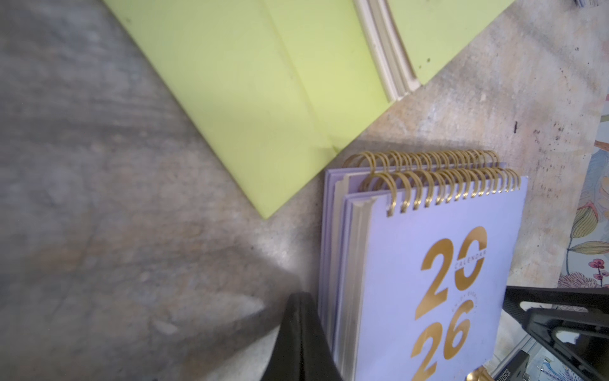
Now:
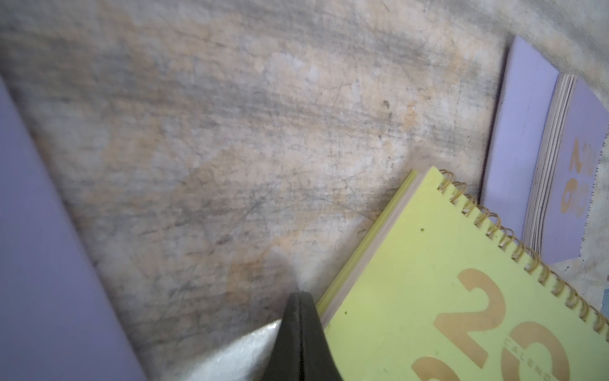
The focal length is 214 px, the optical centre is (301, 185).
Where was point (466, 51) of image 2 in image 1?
out of view
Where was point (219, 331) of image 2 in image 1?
out of view
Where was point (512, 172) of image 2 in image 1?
out of view
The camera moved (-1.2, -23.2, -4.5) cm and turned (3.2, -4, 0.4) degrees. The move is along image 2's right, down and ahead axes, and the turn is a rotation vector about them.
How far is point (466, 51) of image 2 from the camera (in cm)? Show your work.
In image 1: out of view, so can't triangulate
Estimated depth ≈ 13.3 cm
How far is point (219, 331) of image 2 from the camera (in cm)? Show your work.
In image 1: out of view, so can't triangulate
Estimated depth ≈ 8.5 cm
